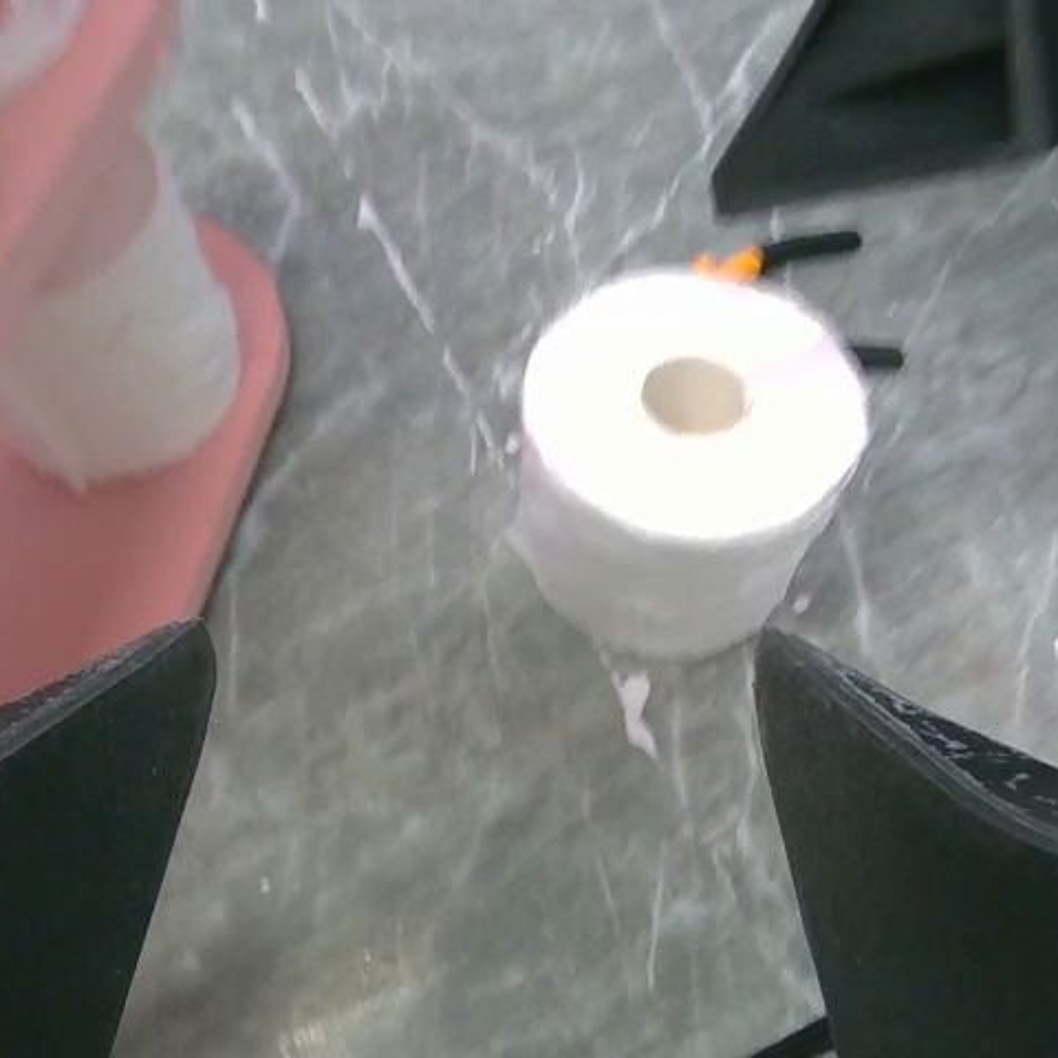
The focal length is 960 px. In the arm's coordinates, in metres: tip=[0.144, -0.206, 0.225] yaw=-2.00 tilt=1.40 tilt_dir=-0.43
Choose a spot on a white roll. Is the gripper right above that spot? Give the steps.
White roll: at (695, 395)
Spot straight below the gripper: (484, 885)
Offset right in the picture: about 0.068 m
Offset up in the picture: about 0.147 m
Picture right, in the arm's axes = (cos(yaw), sin(yaw)) = (cos(-2.00), sin(-2.00)) = (-0.416, -0.909)
Picture up, in the arm's axes = (-sin(yaw), cos(yaw)) = (0.909, -0.416)
Move = offset right * picture right + offset up * picture up = 0.068 * (-0.416, -0.909) + 0.147 * (0.909, -0.416) = (0.105, -0.123) m
New position = tip + move = (0.144, -0.206) + (0.105, -0.123) = (0.249, -0.329) m
Length of the move = sqrt(0.105^2 + (-0.123)^2) = 0.162 m
Lined up (within 0.02 m)? 0.162 >= 0.02, so no
